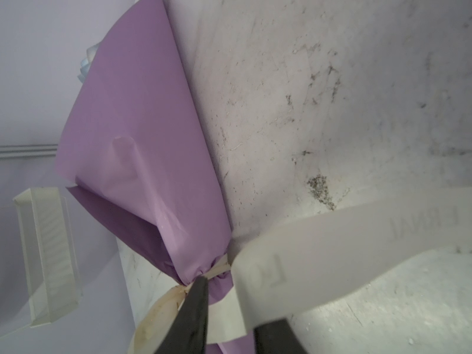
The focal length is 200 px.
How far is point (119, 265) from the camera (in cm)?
72.9
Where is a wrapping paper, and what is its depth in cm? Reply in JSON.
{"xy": [134, 156], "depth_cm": 16.9}
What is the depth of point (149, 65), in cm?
20.3
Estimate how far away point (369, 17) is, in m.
0.118
